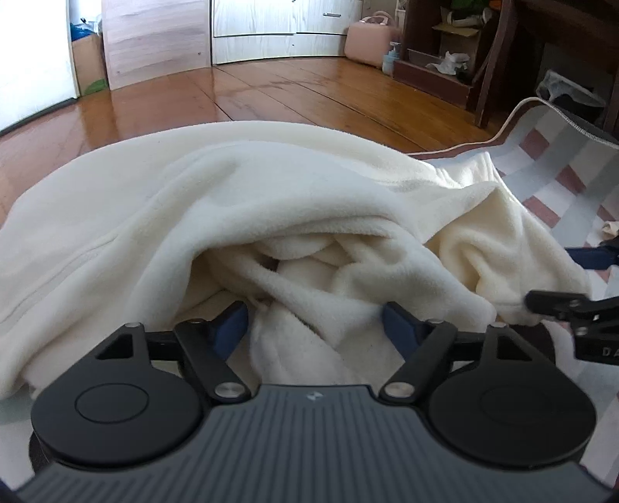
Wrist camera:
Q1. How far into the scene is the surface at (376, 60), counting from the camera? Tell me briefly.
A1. The depth is 103.7 centimeters.

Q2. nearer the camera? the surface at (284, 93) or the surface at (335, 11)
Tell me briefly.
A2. The surface at (284, 93) is the nearer one.

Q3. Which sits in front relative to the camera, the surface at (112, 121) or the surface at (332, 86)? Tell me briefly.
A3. The closer one is the surface at (112, 121).

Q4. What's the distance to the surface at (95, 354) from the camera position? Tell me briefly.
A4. 6.5 centimeters, roughly.

